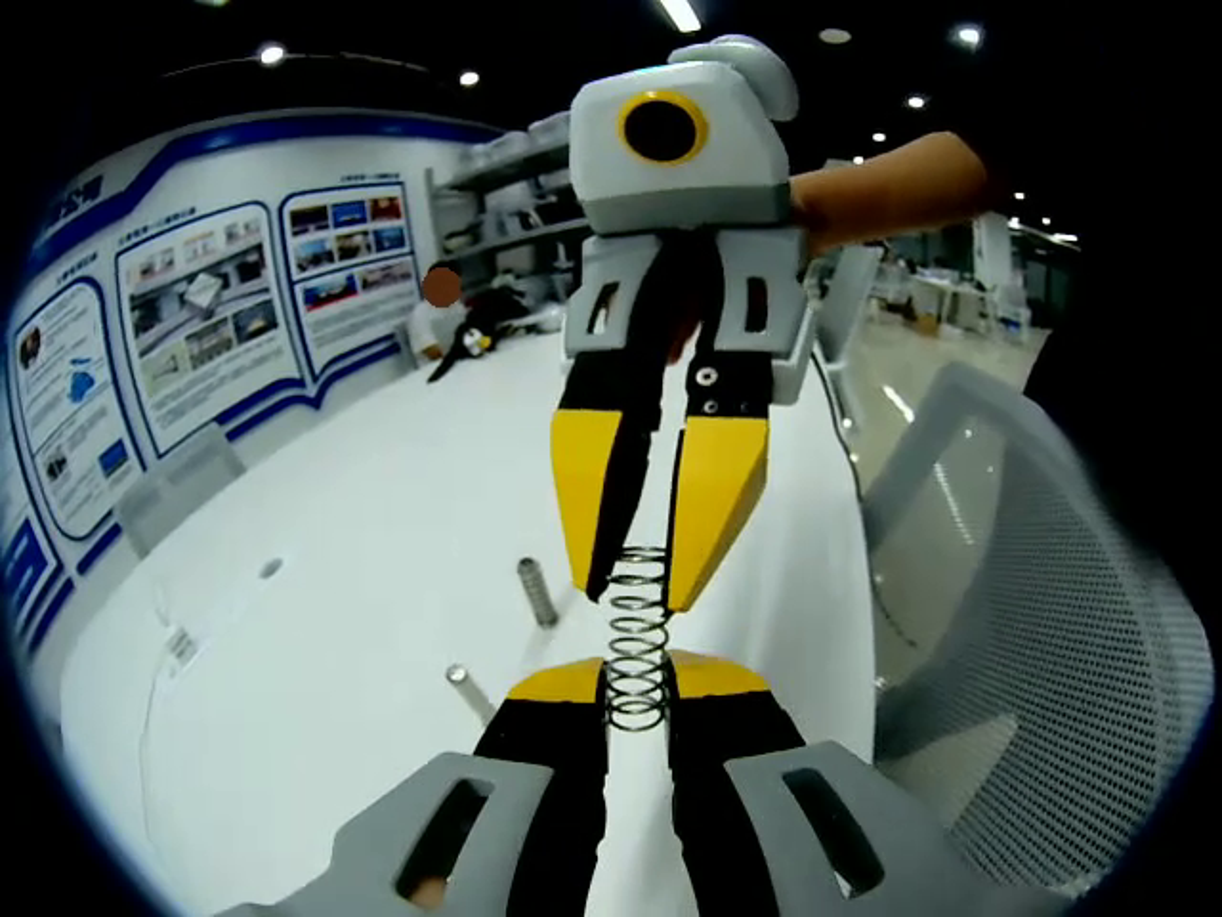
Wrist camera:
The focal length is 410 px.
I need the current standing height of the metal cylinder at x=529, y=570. ~57 mm
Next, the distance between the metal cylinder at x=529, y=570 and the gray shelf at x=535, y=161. ~2815 mm
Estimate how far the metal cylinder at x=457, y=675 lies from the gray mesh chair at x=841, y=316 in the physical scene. ~1175 mm
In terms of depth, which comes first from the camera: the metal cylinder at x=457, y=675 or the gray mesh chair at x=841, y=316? The metal cylinder
